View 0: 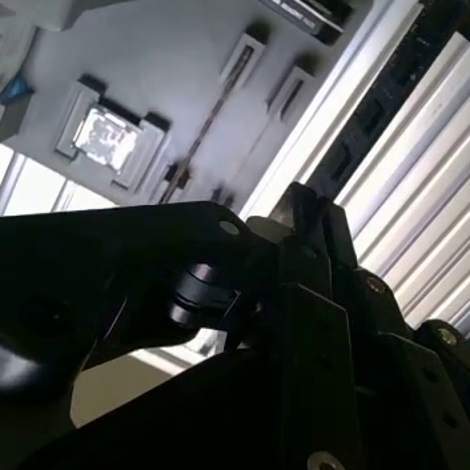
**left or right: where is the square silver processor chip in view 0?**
Left

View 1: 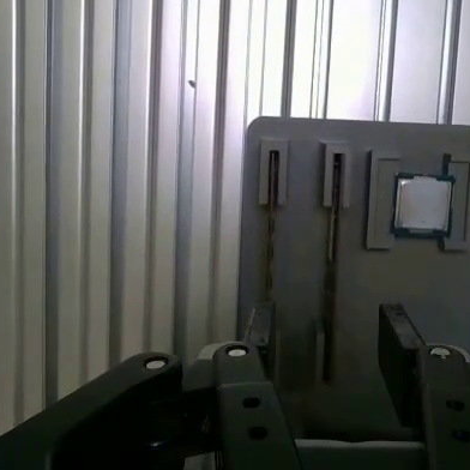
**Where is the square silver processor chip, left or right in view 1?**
Right

